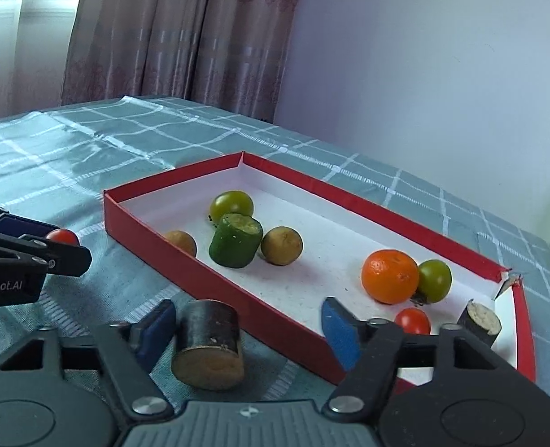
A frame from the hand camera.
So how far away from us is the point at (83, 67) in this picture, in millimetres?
About 760 mm.

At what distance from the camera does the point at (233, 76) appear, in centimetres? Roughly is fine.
About 124 cm.

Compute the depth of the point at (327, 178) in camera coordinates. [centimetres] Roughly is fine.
About 47 cm.

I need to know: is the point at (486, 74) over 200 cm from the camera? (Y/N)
N.

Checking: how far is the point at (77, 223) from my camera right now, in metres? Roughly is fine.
About 0.24 m.

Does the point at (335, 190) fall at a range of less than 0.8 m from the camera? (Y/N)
Y.

